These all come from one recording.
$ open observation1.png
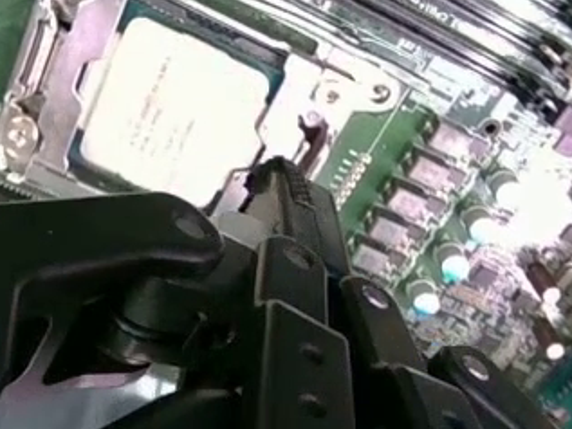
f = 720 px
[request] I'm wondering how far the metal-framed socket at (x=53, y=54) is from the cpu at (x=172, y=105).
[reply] 1.3 inches
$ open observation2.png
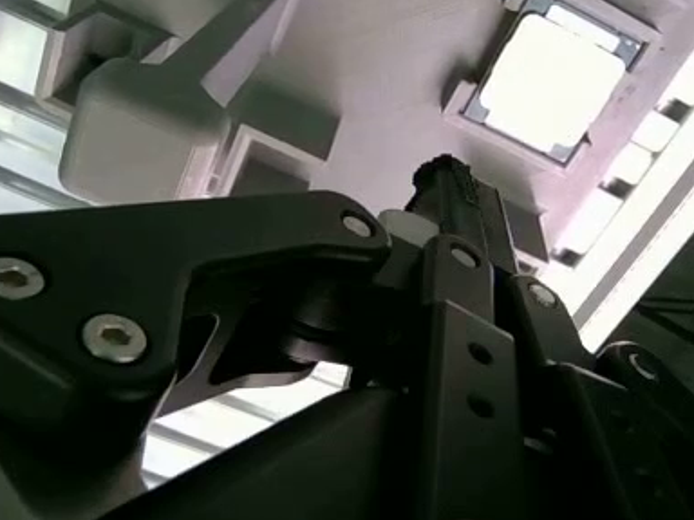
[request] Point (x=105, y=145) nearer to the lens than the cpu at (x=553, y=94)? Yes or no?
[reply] yes
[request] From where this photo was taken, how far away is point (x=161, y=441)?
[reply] 16.2 inches
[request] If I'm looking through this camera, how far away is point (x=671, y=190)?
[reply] 11.7 inches
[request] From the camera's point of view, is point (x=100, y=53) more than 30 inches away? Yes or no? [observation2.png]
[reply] no
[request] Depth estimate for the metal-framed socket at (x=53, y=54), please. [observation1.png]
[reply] 7.1 inches
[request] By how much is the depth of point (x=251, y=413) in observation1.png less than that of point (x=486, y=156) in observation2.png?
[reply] 8.4 inches
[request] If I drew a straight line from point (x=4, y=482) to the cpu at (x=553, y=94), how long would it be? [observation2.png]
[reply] 9.1 inches
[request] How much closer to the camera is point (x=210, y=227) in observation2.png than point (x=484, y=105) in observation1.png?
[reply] 3.7 inches
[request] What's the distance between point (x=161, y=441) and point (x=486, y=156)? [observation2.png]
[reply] 9.7 inches
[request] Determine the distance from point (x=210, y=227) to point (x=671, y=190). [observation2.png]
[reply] 10.0 inches
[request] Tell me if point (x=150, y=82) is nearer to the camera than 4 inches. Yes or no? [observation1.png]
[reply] no
